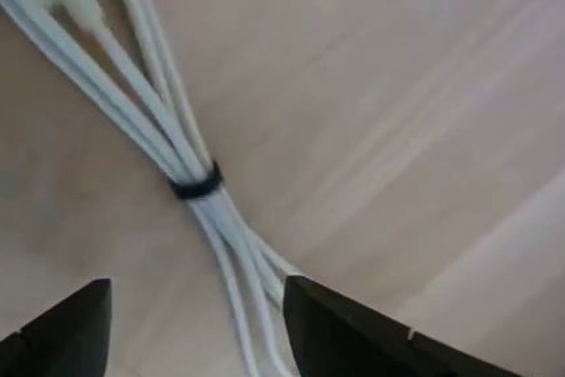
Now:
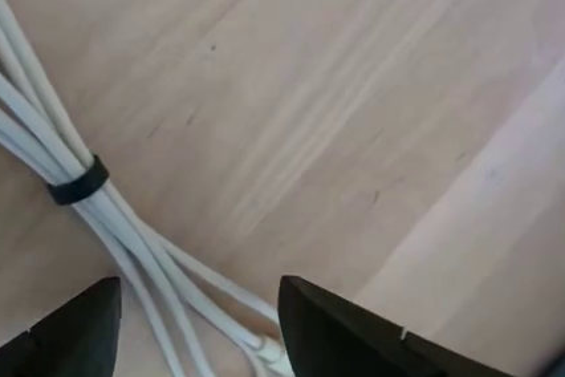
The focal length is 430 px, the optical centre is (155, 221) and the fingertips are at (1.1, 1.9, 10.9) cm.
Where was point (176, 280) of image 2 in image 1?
[261, 272]
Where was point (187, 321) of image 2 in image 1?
[266, 307]
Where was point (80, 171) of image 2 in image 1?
[201, 174]
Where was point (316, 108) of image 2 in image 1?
[397, 136]
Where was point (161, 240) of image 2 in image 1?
[254, 237]
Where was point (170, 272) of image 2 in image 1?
[257, 265]
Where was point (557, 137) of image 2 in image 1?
out of view
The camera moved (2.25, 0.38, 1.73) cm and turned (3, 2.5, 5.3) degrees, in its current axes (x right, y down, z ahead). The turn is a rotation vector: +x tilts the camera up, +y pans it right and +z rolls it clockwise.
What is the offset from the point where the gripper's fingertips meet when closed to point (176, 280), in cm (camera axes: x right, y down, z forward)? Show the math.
Same point in image 1: (261, 272)
Lens distortion: small
Without the rotation = (261, 272) rotated by (-3, -2.5, -5.3) degrees = (247, 285)
Shift in x = 247 - 176 = 71 px
Pixels from centre = 247 - 155 = 92 px
Depth = (focal length × move right - pixels from centre × move ahead) / shift = (430 × 2.25 - 92 × 1.73) / 71 = (967.5 - 159.16) / 71 = 808.34 / 71 = 11.4 cm
Right of the camera = (x - centre x) × depth / focal length = (176 - 155) × 11.4 / 430 = 0.6 cm
Down from the camera = (y - centre y) × depth / focal length = (280 - 221) × 11.4 / 430 = 1.6 cm
Offset = (right, down, depth) - fingertips = (0.6, 1.6, 11.4) - (1.1, 1.9, 10.9) = (-0.5, -0.3, 0.5) cm
If I closed now, would that point be between the fingertips? maybe
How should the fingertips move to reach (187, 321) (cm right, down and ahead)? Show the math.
Same point in image 1: (266, 307)
Lens distortion: small
Without the rotation = (266, 307) rotated by (-3, -2.5, -5.3) degrees = (256, 320)
Shift in x = 256 - 187 = 69 px
Pixels from centre = 256 - 155 = 101 px
Depth = (focal length × move right - pixels from centre × move ahead) / shift = (430 × 2.25 - 101 × 1.73) / 69 = (967.5 - 174.73) / 69 = 792.77 / 69 = 11.5 cm
Right of the camera = (x - centre x) × depth / focal length = (187 - 155) × 11.5 / 430 = 0.9 cm
Down from the camera = (y - centre y) × depth / focal length = (321 - 221) × 11.5 / 430 = 2.7 cm
Offset = (right, down, depth) - fingertips = (0.9, 2.7, 11.5) - (1.1, 1.9, 10.9) = (-0.2, 0.8, 0.6) cm
If I closed now, would that point be between the fingertips? maybe
